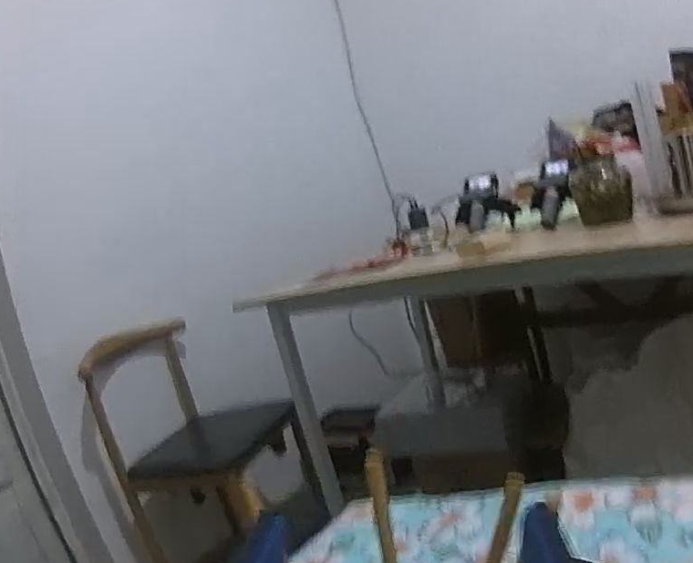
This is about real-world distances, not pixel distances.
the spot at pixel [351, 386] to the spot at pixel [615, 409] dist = 1.19 m
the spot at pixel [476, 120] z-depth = 2.16 m
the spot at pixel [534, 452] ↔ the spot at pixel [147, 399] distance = 1.04 m
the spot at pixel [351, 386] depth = 2.14 m
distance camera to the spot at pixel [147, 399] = 1.48 m
